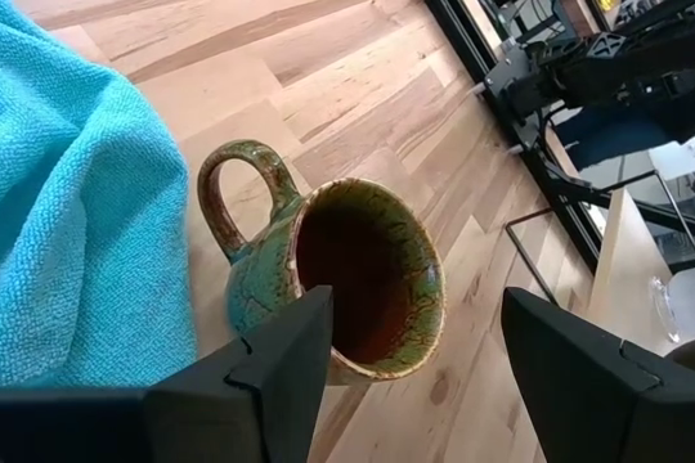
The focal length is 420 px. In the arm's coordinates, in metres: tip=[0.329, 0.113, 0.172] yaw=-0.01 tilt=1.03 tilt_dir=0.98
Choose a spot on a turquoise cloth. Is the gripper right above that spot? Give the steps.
Turquoise cloth: pixel (83, 322)
Where the gripper would land: (182, 376)
Error right in the picture: about -0.057 m
Error up in the picture: about 0.018 m
Picture right, in the arm's axes = (cos(yaw), sin(yaw)) = (cos(-0.01), sin(-0.01)) = (1.000, -0.010)
Picture up, in the arm's axes = (-sin(yaw), cos(yaw)) = (0.010, 1.000)
Move = error right * picture right + error up * picture up = -0.057 * (1.000, -0.010) + 0.018 * (0.010, 1.000) = (-0.057, 0.019) m
Goal = tip + move = (0.329, 0.113) + (-0.057, 0.019) = (0.272, 0.132) m
Distance to move = sqrt((-0.057)^2 + 0.019^2) = 0.060 m
Lined up (within 0.02 m)? 0.060 >= 0.02, so no
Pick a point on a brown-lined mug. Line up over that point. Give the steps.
Brown-lined mug: pixel (342, 238)
Where the gripper would land: (182, 376)
Error right in the picture: about 0.056 m
Error up in the picture: about 0.082 m
Picture right, in the arm's axes = (cos(yaw), sin(yaw)) = (cos(-0.01), sin(-0.01)) = (1.000, -0.010)
Picture up, in the arm's axes = (-sin(yaw), cos(yaw)) = (0.010, 1.000)
Move = error right * picture right + error up * picture up = 0.056 * (1.000, -0.010) + 0.082 * (0.010, 1.000) = (0.057, 0.081) m
Goal = tip + move = (0.329, 0.113) + (0.057, 0.081) = (0.386, 0.194) m
Distance to move = sqrt(0.057^2 + 0.081^2) = 0.099 m
Lined up before moving (within 0.02 m)? 0.099 >= 0.02, so no
